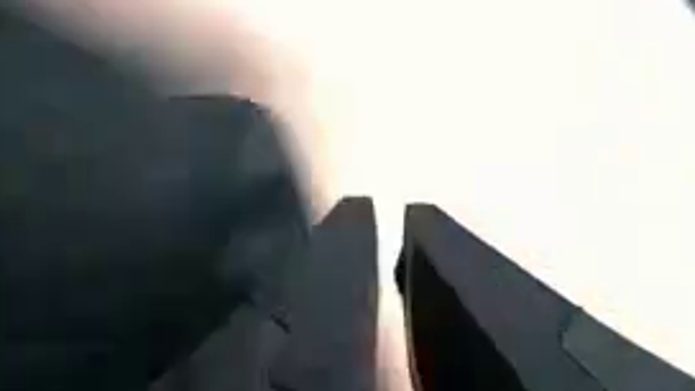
Along the viewing direction, how far away is pixel column 507, row 364? The depth is 2.7 inches.
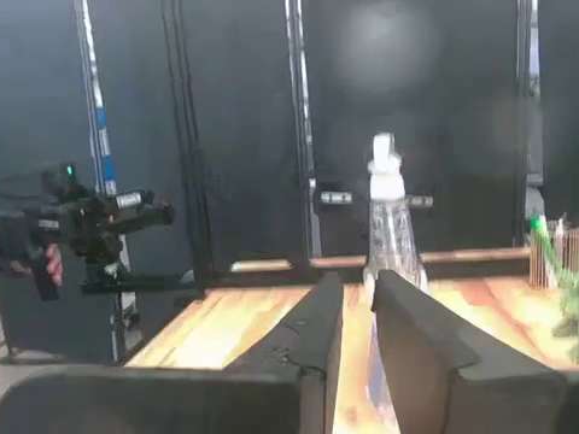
Along the viewing direction, how far away is pixel column 425, row 124? The depth is 35.3 inches.
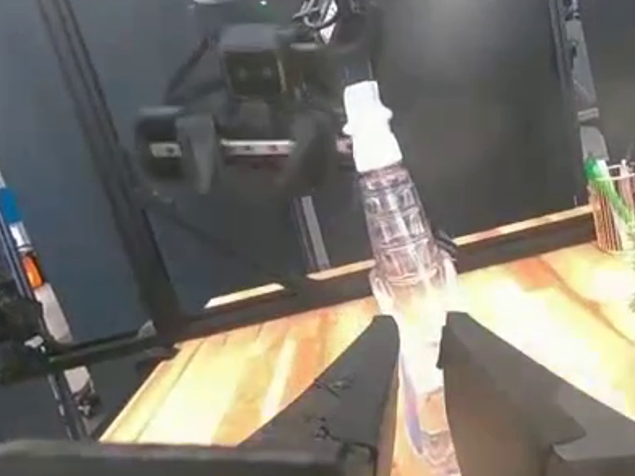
Along the viewing direction, how far away is pixel column 279, row 303? The depth is 31.1 inches.
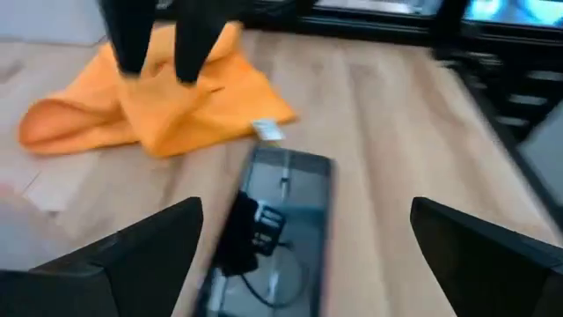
Along the viewing direction, how far away is pixel column 98, row 99? The depth is 9.2 inches.
